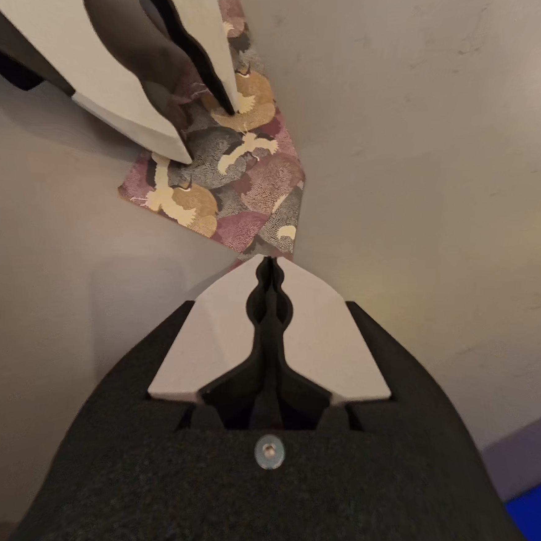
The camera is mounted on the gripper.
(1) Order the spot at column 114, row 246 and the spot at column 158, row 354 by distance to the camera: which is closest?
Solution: spot at column 158, row 354
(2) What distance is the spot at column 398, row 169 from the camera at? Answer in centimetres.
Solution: 15.7
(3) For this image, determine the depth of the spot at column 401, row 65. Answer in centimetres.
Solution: 16.6
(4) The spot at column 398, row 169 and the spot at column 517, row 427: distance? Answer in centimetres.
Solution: 16.8
